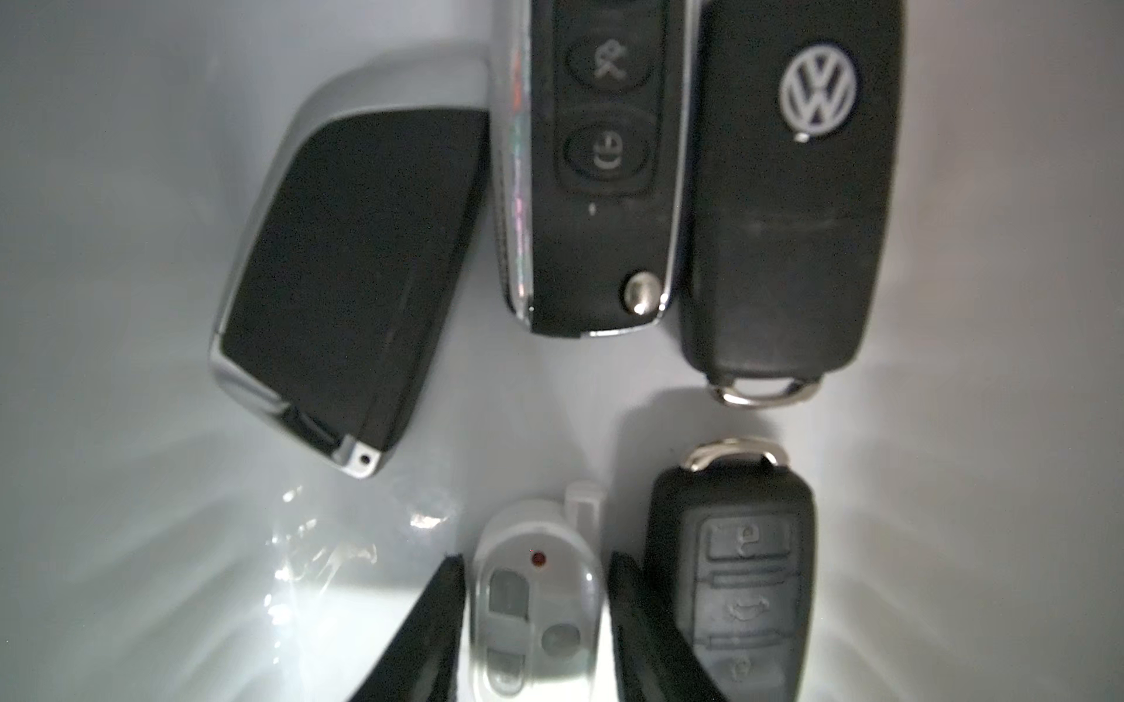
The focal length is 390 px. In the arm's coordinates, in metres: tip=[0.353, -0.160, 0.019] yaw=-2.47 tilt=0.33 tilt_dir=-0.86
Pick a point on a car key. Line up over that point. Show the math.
Car key: pixel (539, 613)
Going straight down, the gripper lands at: (544, 575)
Error right in the picture ≈ 0.000 m
Error up in the picture ≈ 0.003 m
Picture right, in the arm's axes = (cos(yaw), sin(yaw)) = (cos(-2.47), sin(-2.47)) = (-0.783, -0.622)
Picture up, in the arm's axes = (-sin(yaw), cos(yaw)) = (0.622, -0.783)
Move = error right * picture right + error up * picture up = 0.000 * (-0.783, -0.622) + 0.003 * (0.622, -0.783) = (0.002, -0.002) m
Goal = tip + move = (0.353, -0.160) + (0.002, -0.002) = (0.355, -0.162) m
Distance to move = sqrt(0.002^2 + (-0.002)^2) = 0.003 m
Lined up already (within 0.02 m)? 0.003 < 0.02, so yes
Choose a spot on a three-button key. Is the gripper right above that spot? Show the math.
Three-button key: pixel (729, 584)
Going straight down, the gripper lands at: (544, 575)
Error right in the picture ≈ 0.038 m
Error up in the picture ≈ 0.008 m (measured parallel to the ground, though from here the point appears below the landing spot)
Picture right, in the arm's axes = (cos(yaw), sin(yaw)) = (cos(-2.47), sin(-2.47)) = (-0.783, -0.622)
Picture up, in the arm's axes = (-sin(yaw), cos(yaw)) = (0.622, -0.783)
Move = error right * picture right + error up * picture up = 0.038 * (-0.783, -0.622) + 0.008 * (0.622, -0.783) = (-0.025, -0.030) m
Goal = tip + move = (0.353, -0.160) + (-0.025, -0.030) = (0.328, -0.190) m
Distance to move = sqrt((-0.025)^2 + (-0.030)^2) = 0.039 m
Lined up (within 0.02 m)? 0.039 >= 0.02, so no
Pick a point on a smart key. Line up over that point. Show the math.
Smart key: pixel (353, 285)
Going straight down, the gripper lands at: (544, 575)
Error right in the picture ≈ -0.035 m
Error up in the picture ≈ 0.065 m
Picture right, in the arm's axes = (cos(yaw), sin(yaw)) = (cos(-2.47), sin(-2.47)) = (-0.783, -0.622)
Picture up, in the arm's axes = (-sin(yaw), cos(yaw)) = (0.622, -0.783)
Move = error right * picture right + error up * picture up = -0.035 * (-0.783, -0.622) + 0.065 * (0.622, -0.783) = (0.068, -0.029) m
Goal = tip + move = (0.353, -0.160) + (0.068, -0.029) = (0.421, -0.189) m
Distance to move = sqrt(0.068^2 + (-0.029)^2) = 0.074 m
Lined up already (within 0.02 m)? 0.074 >= 0.02, so no
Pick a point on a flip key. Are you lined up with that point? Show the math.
Flip key: pixel (590, 164)
Going straight down, the gripper lands at: (544, 575)
Error right in the picture ≈ 0.009 m
Error up in the picture ≈ 0.084 m
Picture right, in the arm's axes = (cos(yaw), sin(yaw)) = (cos(-2.47), sin(-2.47)) = (-0.783, -0.622)
Picture up, in the arm's axes = (-sin(yaw), cos(yaw)) = (0.622, -0.783)
Move = error right * picture right + error up * picture up = 0.009 * (-0.783, -0.622) + 0.084 * (0.622, -0.783) = (0.045, -0.071) m
Goal = tip + move = (0.353, -0.160) + (0.045, -0.071) = (0.398, -0.231) m
Distance to move = sqrt(0.045^2 + (-0.071)^2) = 0.084 m
Lined up (within 0.02 m)? 0.084 >= 0.02, so no
